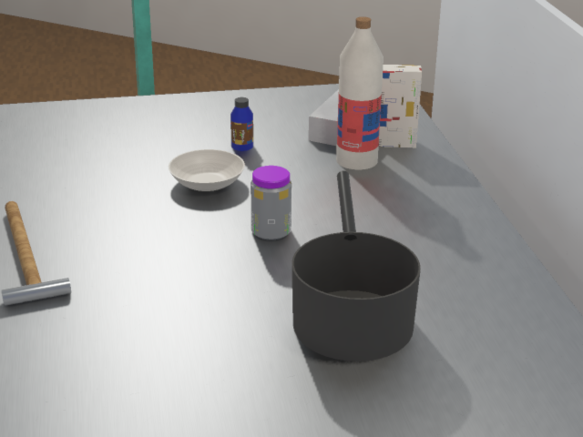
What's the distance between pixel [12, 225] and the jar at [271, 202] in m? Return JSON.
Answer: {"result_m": 0.48}
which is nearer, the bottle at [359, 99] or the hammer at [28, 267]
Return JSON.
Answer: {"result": "hammer"}
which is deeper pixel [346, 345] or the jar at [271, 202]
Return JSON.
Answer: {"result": "jar at [271, 202]"}
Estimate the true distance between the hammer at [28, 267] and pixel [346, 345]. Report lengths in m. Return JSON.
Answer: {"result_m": 0.58}
